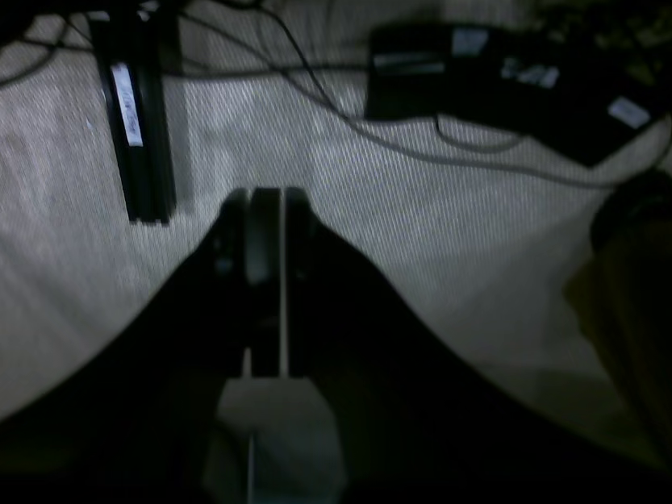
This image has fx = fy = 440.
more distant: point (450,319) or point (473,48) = Point (450,319).
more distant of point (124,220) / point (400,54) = Point (124,220).
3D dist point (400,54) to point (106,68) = 382 mm.
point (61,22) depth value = 539 mm.
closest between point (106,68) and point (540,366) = Point (106,68).
